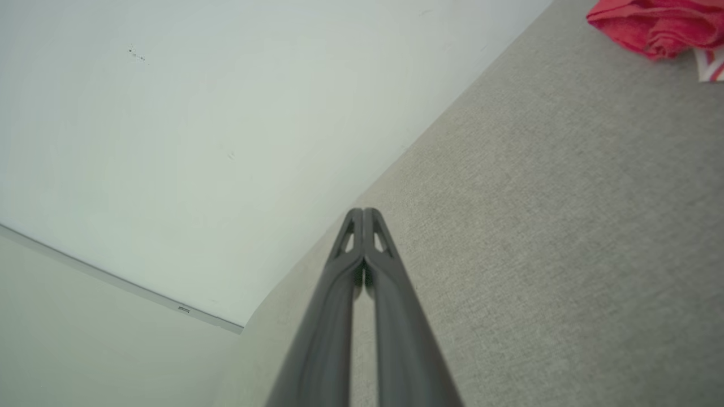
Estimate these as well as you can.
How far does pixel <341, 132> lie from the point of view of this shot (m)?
0.62m
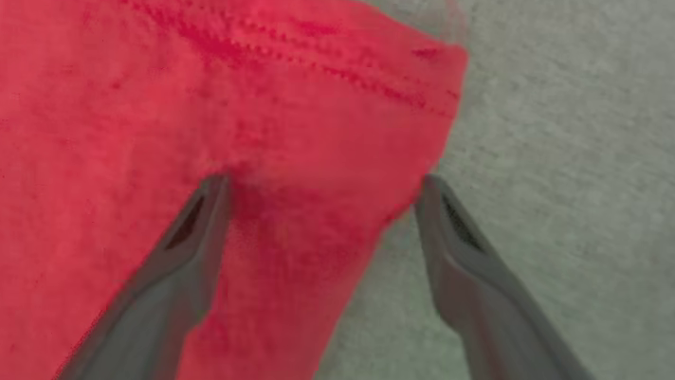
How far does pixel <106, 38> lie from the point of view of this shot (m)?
0.11m
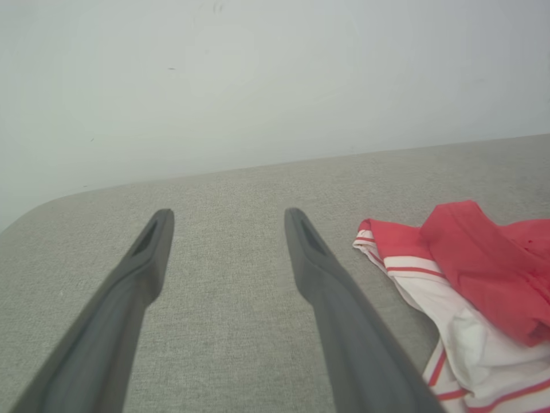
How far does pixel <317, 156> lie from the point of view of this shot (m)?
0.67m
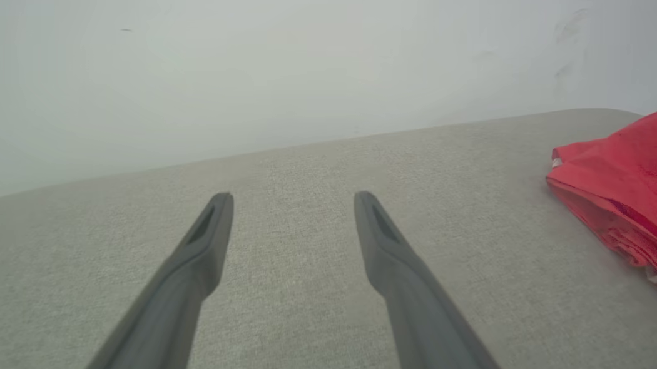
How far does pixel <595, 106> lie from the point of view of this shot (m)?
0.76m
